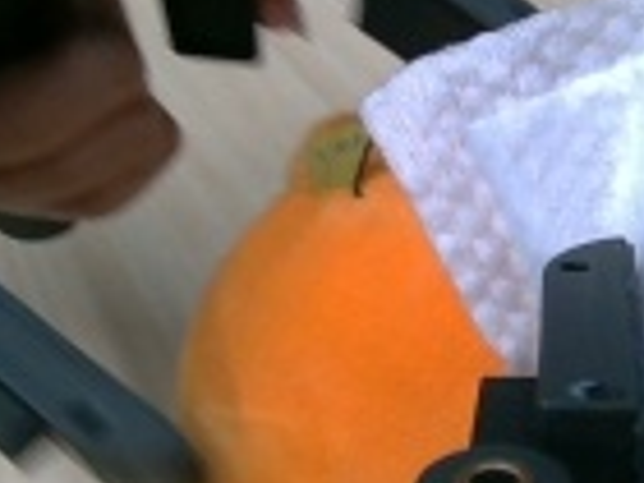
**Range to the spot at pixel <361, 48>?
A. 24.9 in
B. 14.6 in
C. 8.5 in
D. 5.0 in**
B

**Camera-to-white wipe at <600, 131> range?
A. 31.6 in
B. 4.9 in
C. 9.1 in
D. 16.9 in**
B

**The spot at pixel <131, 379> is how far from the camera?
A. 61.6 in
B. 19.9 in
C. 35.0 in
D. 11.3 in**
D

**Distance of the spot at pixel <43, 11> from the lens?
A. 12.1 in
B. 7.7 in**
B

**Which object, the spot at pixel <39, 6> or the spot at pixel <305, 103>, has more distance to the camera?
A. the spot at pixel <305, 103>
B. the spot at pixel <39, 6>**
A

